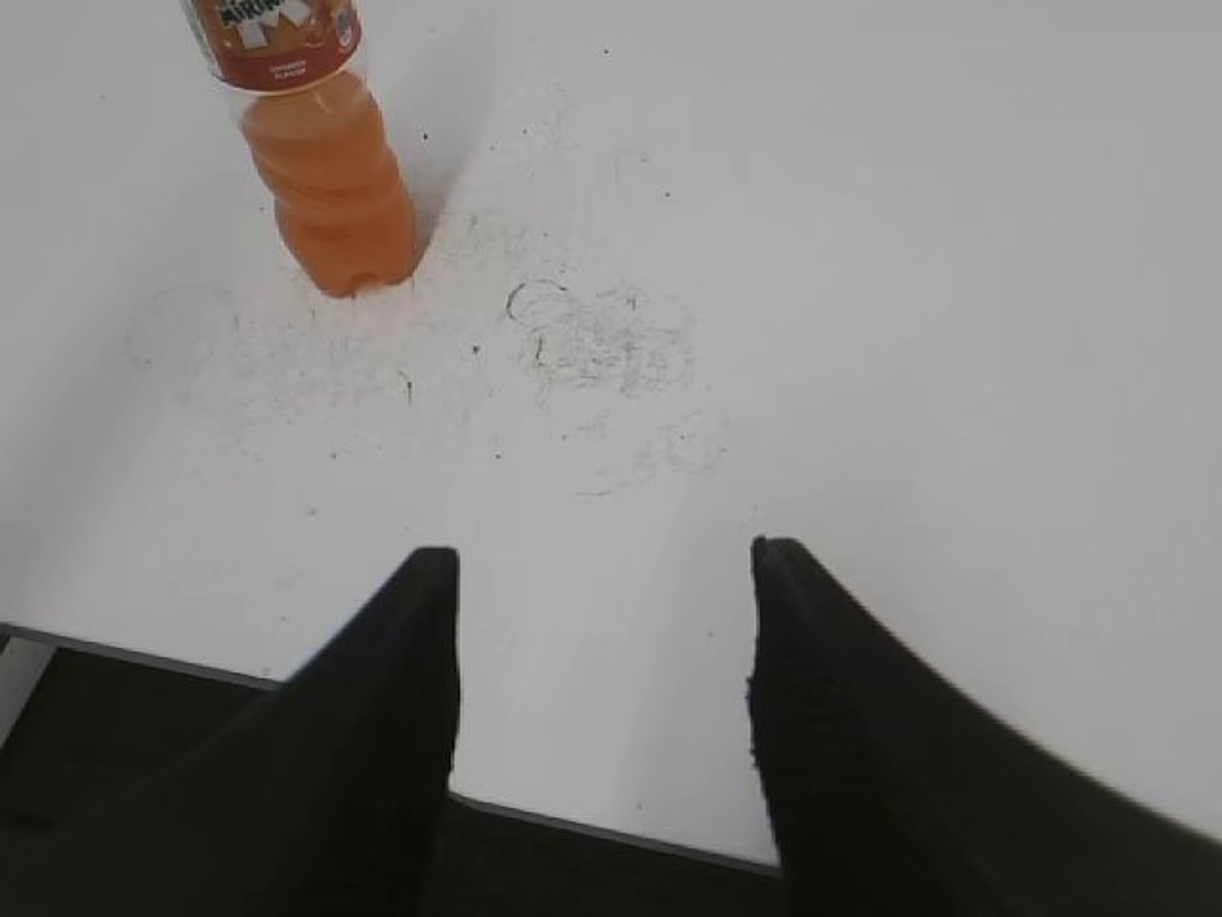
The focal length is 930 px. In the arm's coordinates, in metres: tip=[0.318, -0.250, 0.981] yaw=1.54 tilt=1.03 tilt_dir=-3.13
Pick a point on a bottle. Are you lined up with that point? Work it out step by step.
Bottle: pixel (291, 58)
Where the gripper would land if lowered straight down: (639, 884)
Gap right in the image ≈ -0.106 m
Gap up in the image ≈ 0.233 m
Image right, in the arm's axes = (cos(yaw), sin(yaw)) = (cos(1.54), sin(1.54)) = (0.031, 1.000)
Image up, in the arm's axes = (-sin(yaw), cos(yaw)) = (-1.000, 0.031)
Move = gap right × image right + gap up × image up = -0.106 × (0.031, 1.000) + 0.233 × (-1.000, 0.031) = (-0.236, -0.099) m
Target = tip + move = (0.318, -0.250) + (-0.236, -0.099) = (0.082, -0.349) m
Length of the move = √((-0.236)² + (-0.099)²) = 0.256 m
Lined up (within 0.02 m)? 0.256 ≥ 0.02, so no
